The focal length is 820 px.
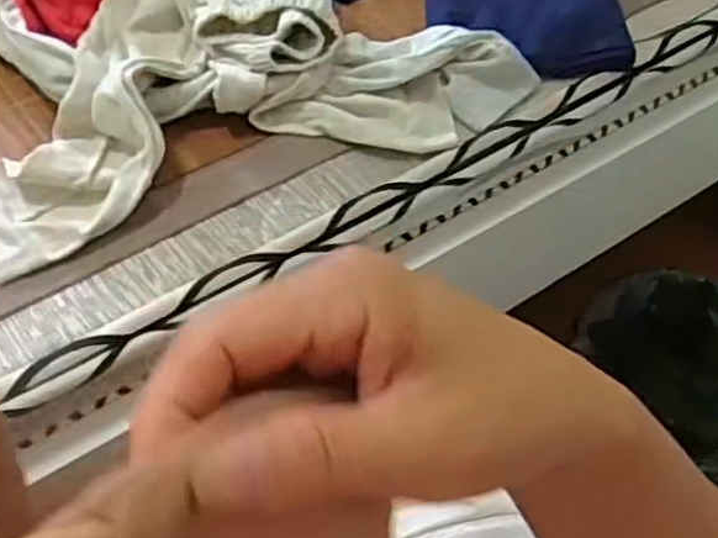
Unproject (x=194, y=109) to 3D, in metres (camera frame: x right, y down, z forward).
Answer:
(-0.124, -0.121, 0.645)

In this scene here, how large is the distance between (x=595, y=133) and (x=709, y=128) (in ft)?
0.539

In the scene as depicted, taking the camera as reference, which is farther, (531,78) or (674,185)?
(674,185)

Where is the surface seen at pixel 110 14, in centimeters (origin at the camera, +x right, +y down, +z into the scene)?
(-20.4, -20.9, 71.0)

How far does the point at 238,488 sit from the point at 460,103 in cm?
52.2

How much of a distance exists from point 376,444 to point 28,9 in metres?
0.581

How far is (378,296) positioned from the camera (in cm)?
20.3

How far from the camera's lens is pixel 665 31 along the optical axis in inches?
28.59

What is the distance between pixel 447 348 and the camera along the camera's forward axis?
208 millimetres

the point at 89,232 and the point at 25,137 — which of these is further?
the point at 25,137

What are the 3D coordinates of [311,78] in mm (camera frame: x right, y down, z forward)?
(-36, -149, 660)

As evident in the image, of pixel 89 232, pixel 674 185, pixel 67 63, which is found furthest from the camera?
pixel 674 185

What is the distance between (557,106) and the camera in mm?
671

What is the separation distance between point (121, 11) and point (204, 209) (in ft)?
0.710

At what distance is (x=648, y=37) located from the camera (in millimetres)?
722

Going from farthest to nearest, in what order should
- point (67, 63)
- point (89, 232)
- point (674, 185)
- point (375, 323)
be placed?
point (674, 185) > point (67, 63) > point (89, 232) > point (375, 323)

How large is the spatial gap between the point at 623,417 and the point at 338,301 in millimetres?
96

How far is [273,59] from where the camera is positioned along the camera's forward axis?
0.634m

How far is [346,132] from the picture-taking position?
654mm

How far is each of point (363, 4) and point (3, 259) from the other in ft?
1.286

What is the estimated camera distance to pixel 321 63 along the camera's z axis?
2.149 feet

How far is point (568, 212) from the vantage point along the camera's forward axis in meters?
0.746
